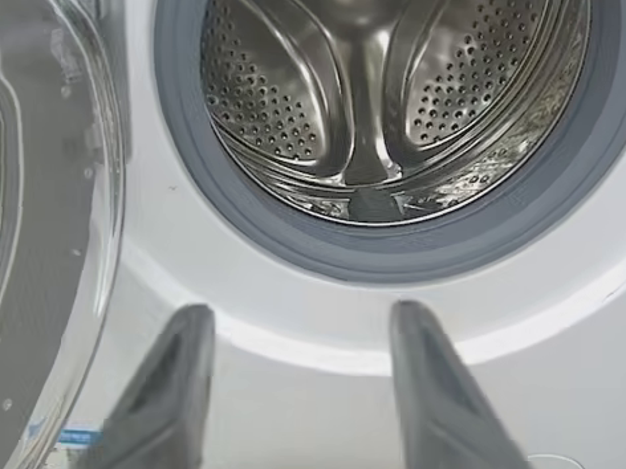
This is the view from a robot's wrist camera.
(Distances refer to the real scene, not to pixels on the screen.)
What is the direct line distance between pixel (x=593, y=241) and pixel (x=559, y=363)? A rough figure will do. Approximately 11 centimeters.
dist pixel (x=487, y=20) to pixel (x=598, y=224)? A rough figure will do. Approximately 41 centimeters.
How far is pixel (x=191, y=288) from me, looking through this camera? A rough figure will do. Approximately 53 centimeters.
